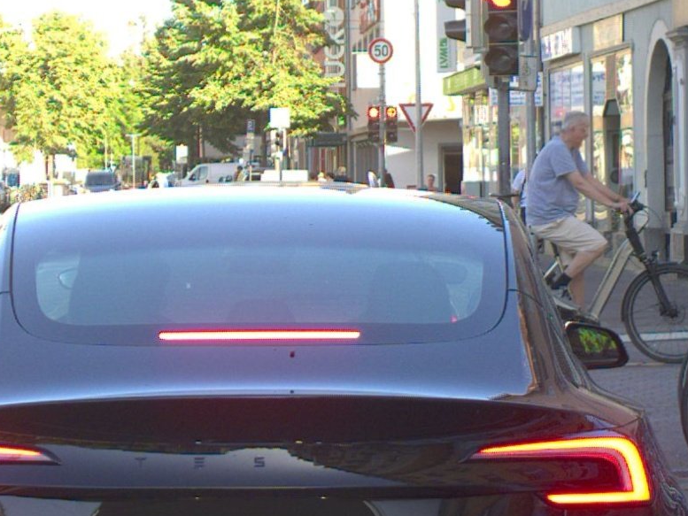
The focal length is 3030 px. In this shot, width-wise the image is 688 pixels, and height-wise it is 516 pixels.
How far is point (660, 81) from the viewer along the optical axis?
44.0 m

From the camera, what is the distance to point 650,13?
44937 millimetres

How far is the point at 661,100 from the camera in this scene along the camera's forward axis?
4399 centimetres

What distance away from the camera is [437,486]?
18.8 ft

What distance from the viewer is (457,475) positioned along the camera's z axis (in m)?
5.72

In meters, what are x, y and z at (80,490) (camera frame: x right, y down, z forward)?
(-0.50, 0.44, 5.77)

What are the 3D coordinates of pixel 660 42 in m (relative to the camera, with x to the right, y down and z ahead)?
(4.58, -3.10, 44.10)

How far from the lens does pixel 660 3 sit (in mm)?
43983

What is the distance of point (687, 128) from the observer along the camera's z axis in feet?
141

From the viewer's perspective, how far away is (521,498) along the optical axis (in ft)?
19.2

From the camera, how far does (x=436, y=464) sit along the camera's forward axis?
5774 millimetres
